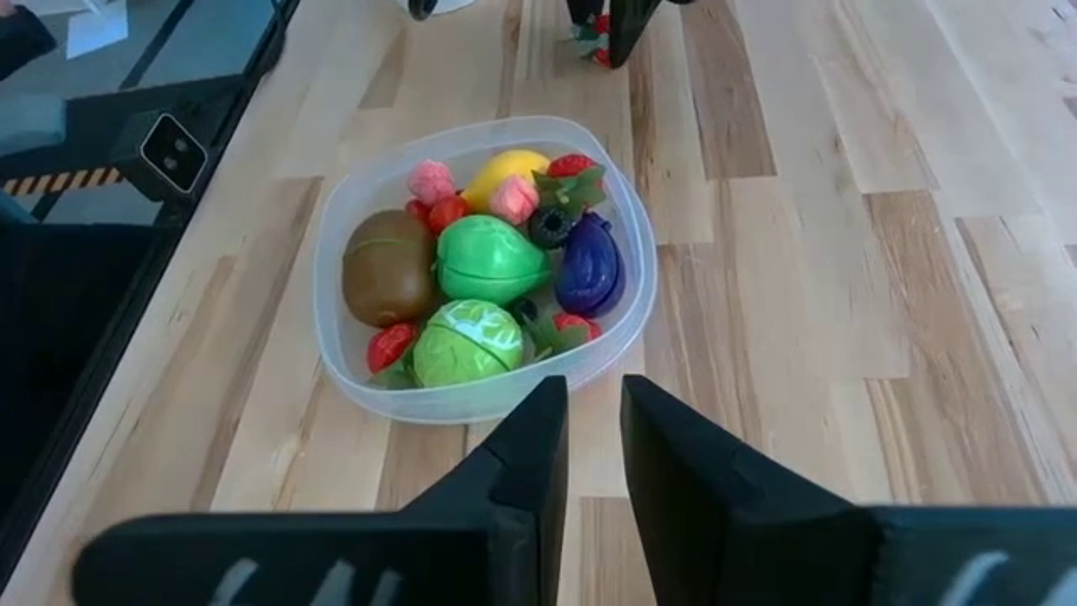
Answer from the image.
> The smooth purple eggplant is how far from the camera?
28cm.
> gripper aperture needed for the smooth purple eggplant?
3cm.
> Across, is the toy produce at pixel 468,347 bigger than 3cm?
Yes.
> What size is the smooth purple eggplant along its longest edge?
5cm.
